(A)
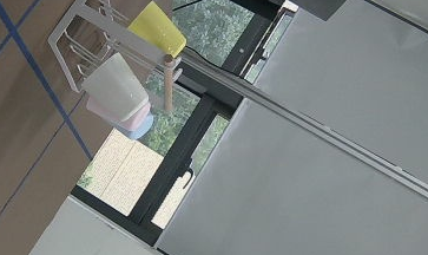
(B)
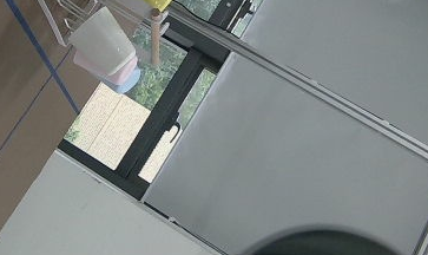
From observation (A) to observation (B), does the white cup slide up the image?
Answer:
Yes
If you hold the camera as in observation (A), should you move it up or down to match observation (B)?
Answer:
Down
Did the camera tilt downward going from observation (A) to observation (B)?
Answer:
Yes
